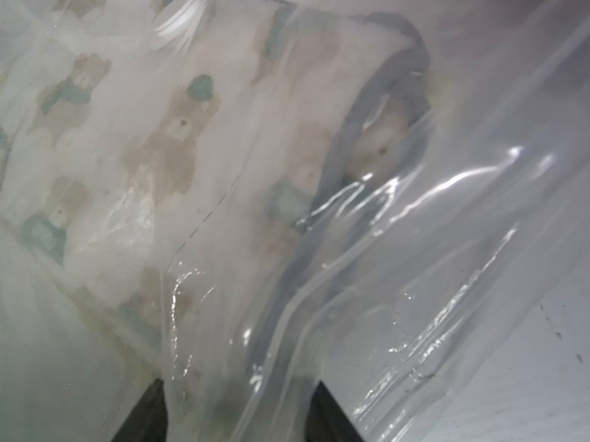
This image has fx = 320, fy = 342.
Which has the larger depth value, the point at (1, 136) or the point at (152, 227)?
point at (1, 136)

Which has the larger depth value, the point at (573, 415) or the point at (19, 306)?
point at (19, 306)

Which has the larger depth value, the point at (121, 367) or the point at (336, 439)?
point at (121, 367)

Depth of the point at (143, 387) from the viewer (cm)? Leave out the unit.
19.9

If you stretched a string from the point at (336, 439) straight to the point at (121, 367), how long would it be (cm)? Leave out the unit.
19.4

